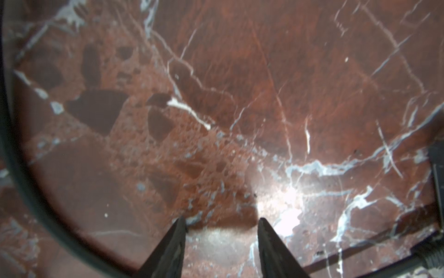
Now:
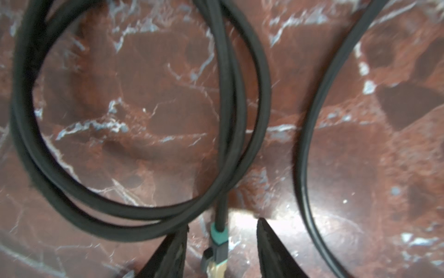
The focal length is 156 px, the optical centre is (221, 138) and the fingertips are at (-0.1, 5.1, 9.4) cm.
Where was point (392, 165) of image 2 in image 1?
[123, 166]
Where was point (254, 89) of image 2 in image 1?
out of view
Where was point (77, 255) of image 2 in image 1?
out of view
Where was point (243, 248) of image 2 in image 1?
out of view
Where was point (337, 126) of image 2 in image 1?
[53, 151]
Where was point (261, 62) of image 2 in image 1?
out of view
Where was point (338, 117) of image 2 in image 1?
[48, 143]
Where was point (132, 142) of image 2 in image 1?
out of view
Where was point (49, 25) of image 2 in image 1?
out of view
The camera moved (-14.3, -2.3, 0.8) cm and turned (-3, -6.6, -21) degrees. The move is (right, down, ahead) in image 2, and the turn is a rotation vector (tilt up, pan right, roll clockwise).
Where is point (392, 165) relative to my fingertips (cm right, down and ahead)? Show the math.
Match in image 1: (123, 166)
Lens distortion: small
Without the rotation = (123, 166) rotated by (3, 6.6, 21) degrees = (145, 125)
Parallax in x = 145 - 392 = -247 px
Pixels from centre = 145 - 221 = -76 px
Depth = (focal length · move right - pixels from centre · move ahead) / parallax = (156 · (-14.3) - (-76) · 0.8) / (-247) = (-2230.8 - (-60.8)) / (-247) = -2170 / (-247) = 8.8 cm
Right of the camera = (x - centre x) · depth / focal length = (392 - 221) · 8.8 / 156 = 9.6 cm
Down from the camera = (y - centre y) · depth / focal length = (165 - 138) · 8.8 / 156 = 1.5 cm
From the fingertips = (right, down, depth) - fingertips = (9.6, 1.5, 8.8) - (-0.1, 5.1, 9.4) = (9.7, -3.6, -0.6) cm
Would the fingertips close on that exact spot? no
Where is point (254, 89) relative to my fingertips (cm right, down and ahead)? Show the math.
Match in image 1: out of view, so can't triangulate
Estimated depth ≈ 8.8 cm
Right of the camera ≈ 1.9 cm
Down from the camera ≈ -2.6 cm
From the fingertips = (right, down, depth) - fingertips = (1.9, -2.6, 8.8) - (-0.1, 5.1, 9.4) = (2.0, -7.7, -0.6) cm
Would the fingertips close on that exact spot? no
